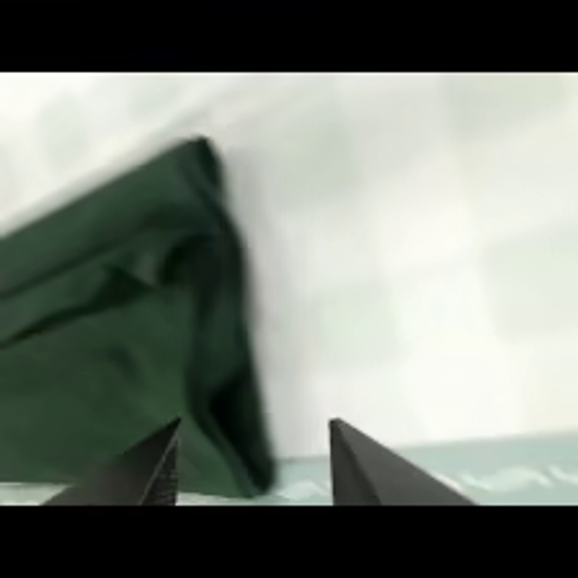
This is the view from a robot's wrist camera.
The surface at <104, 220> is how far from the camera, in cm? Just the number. 34.3
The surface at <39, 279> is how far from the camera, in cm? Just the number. 38.9
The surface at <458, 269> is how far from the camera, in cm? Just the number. 24.0
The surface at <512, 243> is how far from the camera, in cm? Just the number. 22.5
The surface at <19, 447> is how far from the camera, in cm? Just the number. 45.2
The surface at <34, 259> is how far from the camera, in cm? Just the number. 39.0
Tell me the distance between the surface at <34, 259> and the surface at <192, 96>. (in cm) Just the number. 16.5
